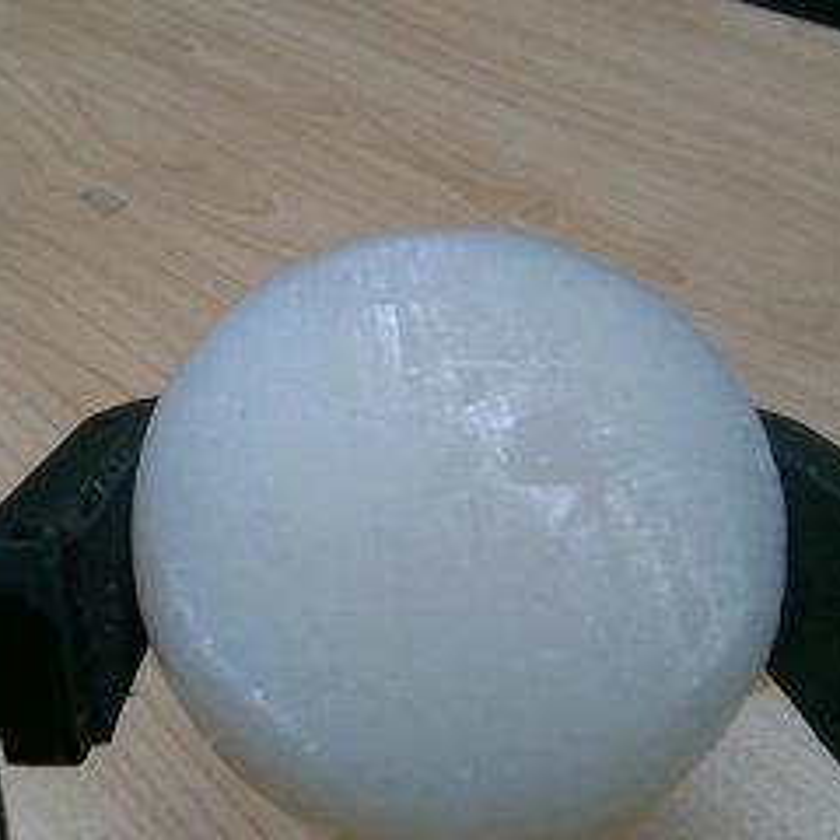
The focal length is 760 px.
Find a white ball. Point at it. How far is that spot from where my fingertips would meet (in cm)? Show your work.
Where the fingertips would meet: at (429, 464), depth ≈ 11.2 cm
White ball: at (460, 498), depth ≈ 6.9 cm
Ahead = object depth - fingertip depth = 6.9 - 11.2 = -4.3 cm
Right of the fingertips ≈ -0.1 cm
Down from the fingertips ≈ 0.1 cm
Straight-line distance = sqrt(ahead^2 + right^2 + down^2) = sqrt((-4.3)^2 + (-0.1)^2 + 0.1^2) = 4.3 cm
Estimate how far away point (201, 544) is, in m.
0.07
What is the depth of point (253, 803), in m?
0.18
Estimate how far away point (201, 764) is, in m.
0.19
